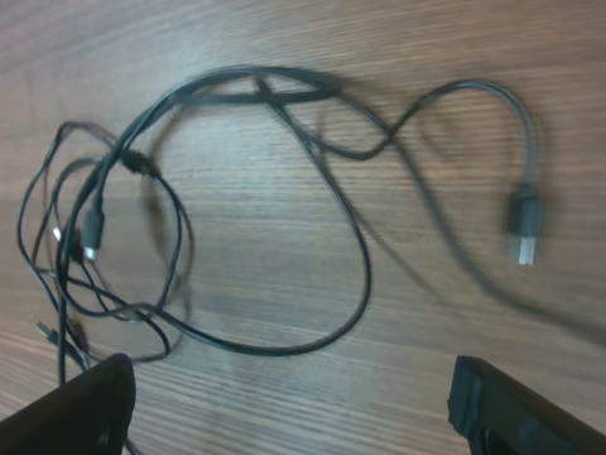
### Is the separation between the small plug at (525, 210) and the tool tip below 7 cm?
(1) Yes
(2) No
2

